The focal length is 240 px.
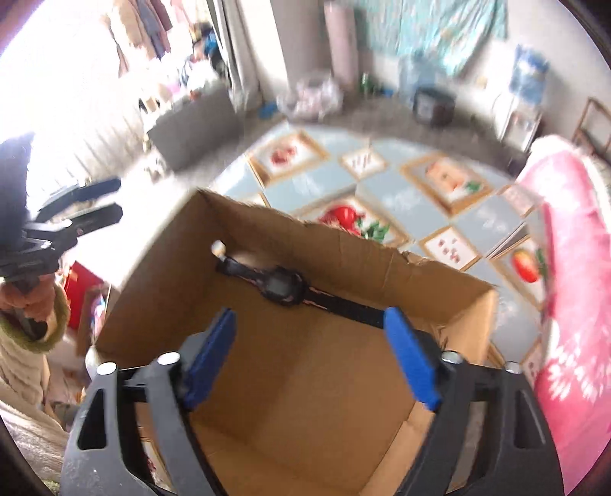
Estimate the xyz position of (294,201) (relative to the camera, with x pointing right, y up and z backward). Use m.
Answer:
(-0.024, 0.069, -0.325)

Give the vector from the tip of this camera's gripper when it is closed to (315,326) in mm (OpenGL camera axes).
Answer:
(3, -39, -98)

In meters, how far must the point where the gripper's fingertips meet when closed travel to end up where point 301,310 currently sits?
0.11

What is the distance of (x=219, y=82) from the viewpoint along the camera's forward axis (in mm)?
1097

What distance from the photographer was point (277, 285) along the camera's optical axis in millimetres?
241

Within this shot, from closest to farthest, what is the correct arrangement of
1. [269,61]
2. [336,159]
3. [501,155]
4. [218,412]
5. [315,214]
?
[218,412], [315,214], [336,159], [501,155], [269,61]

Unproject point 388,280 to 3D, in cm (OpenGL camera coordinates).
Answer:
(6.5, -2.5, -19.0)

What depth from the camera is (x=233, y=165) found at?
1.320 feet

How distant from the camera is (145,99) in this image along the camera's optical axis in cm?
98.9

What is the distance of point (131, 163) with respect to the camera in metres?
1.62

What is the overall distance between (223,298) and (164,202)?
1.22m

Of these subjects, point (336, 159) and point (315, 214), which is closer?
point (315, 214)

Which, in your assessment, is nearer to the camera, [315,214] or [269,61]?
[315,214]

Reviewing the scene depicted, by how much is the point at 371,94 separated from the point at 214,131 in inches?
46.57

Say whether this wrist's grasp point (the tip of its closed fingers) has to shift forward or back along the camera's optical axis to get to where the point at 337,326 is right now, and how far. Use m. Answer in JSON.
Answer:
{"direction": "forward", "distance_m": 0.095}

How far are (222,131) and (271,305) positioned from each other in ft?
4.62

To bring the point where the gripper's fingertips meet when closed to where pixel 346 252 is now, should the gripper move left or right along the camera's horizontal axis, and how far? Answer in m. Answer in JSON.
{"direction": "right", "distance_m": 0.026}

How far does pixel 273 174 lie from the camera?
367 mm

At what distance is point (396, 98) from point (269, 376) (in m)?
1.88

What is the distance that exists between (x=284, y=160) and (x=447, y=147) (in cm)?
112.3

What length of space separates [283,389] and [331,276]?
0.12 meters

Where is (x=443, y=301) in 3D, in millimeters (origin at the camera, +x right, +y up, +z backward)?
(112, -44, -174)

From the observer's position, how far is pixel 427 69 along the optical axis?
1.06 meters

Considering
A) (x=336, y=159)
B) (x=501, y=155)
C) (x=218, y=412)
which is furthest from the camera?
(x=501, y=155)

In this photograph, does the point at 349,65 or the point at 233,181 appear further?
the point at 349,65

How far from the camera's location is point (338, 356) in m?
0.21

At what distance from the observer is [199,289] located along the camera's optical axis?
0.27 m
